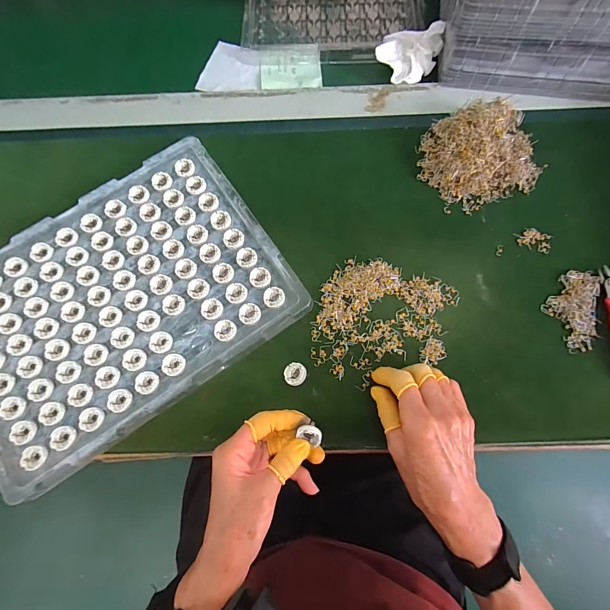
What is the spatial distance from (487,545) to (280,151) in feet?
1.462

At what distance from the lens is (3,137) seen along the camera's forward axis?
401 millimetres

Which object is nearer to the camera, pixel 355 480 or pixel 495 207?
pixel 495 207

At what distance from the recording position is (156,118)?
0.404 meters

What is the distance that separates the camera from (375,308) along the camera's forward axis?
0.346 metres

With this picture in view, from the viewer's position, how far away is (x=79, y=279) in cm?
34.9

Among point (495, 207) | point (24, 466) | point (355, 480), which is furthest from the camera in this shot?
point (355, 480)

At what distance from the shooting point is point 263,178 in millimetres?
383

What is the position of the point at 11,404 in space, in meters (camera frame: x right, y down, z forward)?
(-0.297, 0.101, 0.319)

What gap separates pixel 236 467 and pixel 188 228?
256 millimetres

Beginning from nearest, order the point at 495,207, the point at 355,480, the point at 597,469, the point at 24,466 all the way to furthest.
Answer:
the point at 24,466 → the point at 495,207 → the point at 355,480 → the point at 597,469

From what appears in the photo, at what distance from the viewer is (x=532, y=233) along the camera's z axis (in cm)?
35.9

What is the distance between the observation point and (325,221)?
0.374m

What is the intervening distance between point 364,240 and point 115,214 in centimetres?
29.0

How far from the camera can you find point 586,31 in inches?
13.27

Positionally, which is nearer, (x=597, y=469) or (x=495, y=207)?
(x=495, y=207)

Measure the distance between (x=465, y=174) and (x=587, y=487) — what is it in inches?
45.14

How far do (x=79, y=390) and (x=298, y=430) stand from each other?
0.750ft

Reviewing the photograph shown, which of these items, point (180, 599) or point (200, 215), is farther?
point (200, 215)

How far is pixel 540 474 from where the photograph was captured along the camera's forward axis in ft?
3.357

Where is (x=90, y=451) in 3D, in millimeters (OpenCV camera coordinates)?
(-205, 140, 303)

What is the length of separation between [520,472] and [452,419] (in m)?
1.086

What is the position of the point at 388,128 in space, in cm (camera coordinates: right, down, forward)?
(10.5, -22.3, 39.9)
